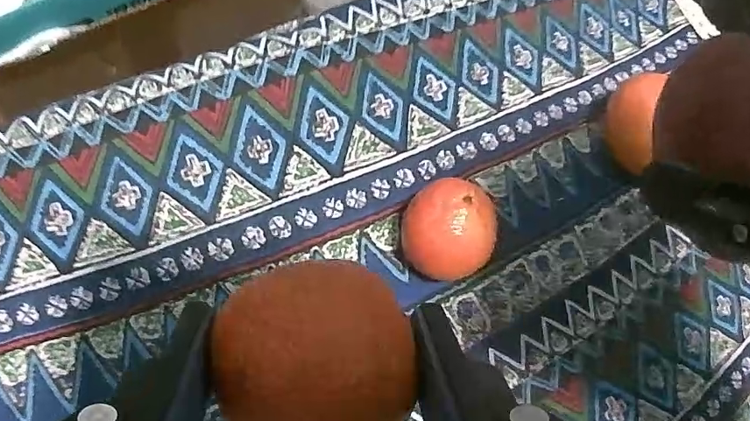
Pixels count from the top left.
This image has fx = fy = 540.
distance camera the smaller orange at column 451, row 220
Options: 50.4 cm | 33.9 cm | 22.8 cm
22.8 cm

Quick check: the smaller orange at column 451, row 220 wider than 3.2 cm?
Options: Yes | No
Yes

